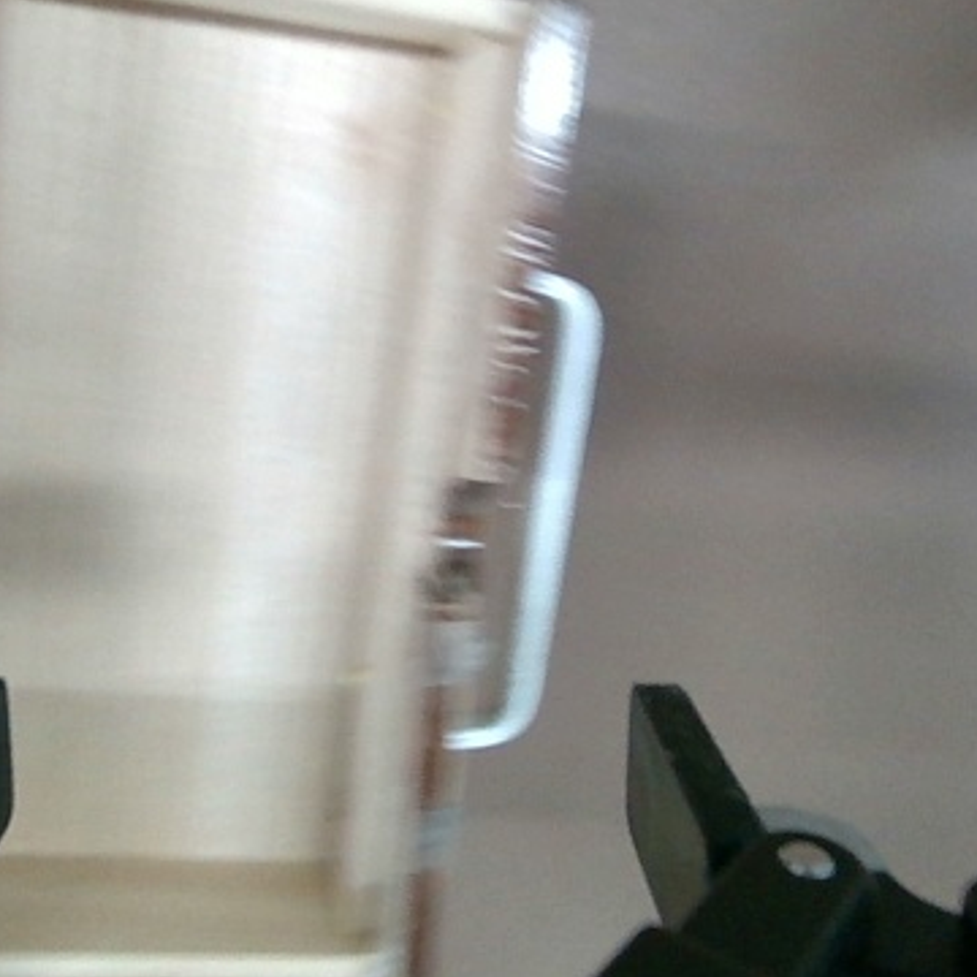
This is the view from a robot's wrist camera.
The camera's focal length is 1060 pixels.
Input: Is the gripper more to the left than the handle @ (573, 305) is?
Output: Yes
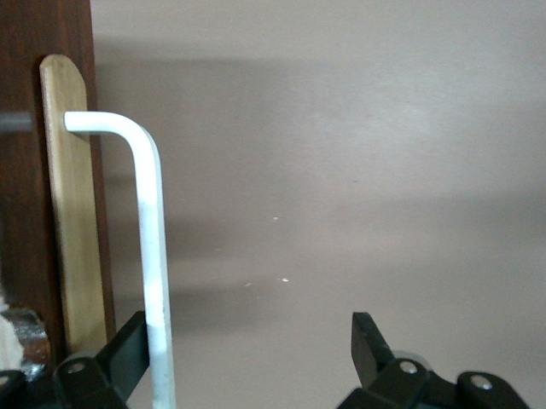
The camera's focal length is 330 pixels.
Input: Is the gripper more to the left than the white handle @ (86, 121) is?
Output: No
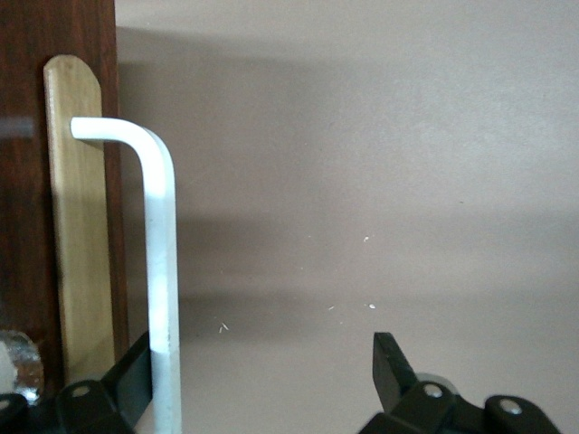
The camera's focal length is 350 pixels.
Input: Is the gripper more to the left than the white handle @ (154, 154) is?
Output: No
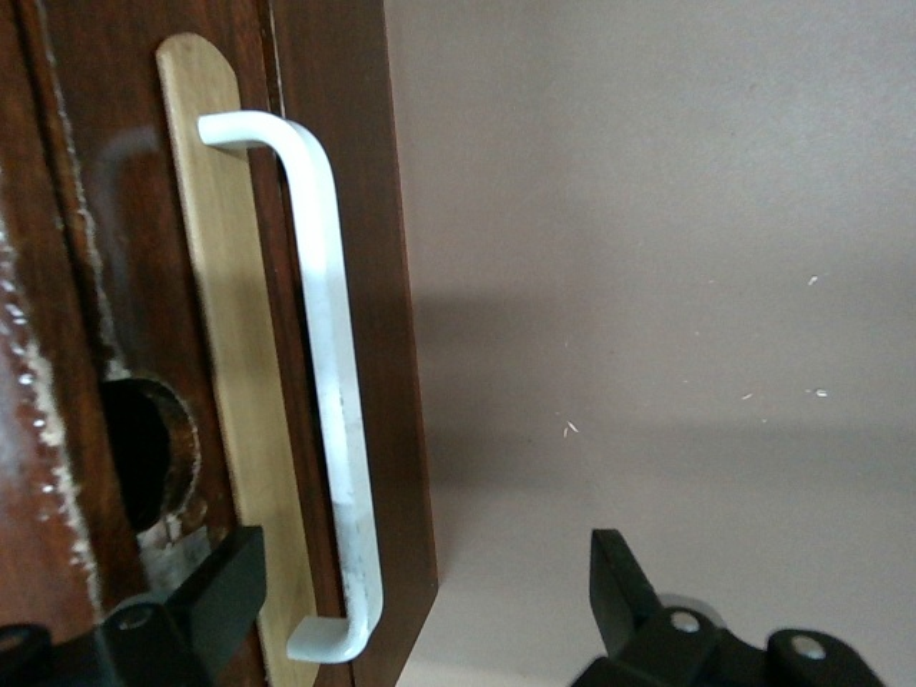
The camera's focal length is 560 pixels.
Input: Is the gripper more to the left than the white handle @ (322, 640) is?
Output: No
